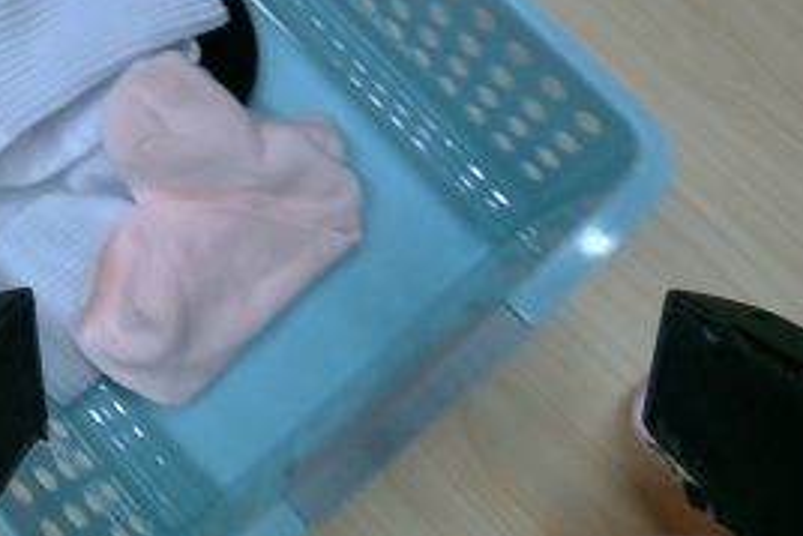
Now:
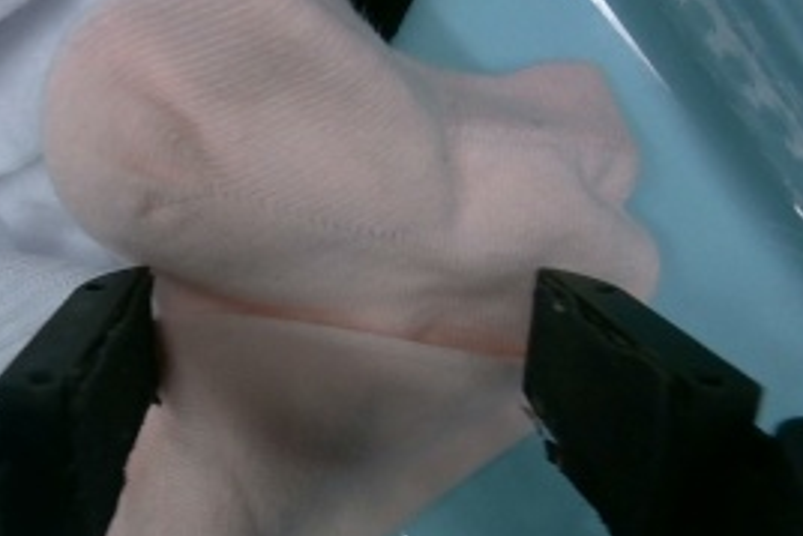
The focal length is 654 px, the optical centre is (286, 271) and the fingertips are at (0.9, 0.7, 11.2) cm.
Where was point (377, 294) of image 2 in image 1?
[233, 187]
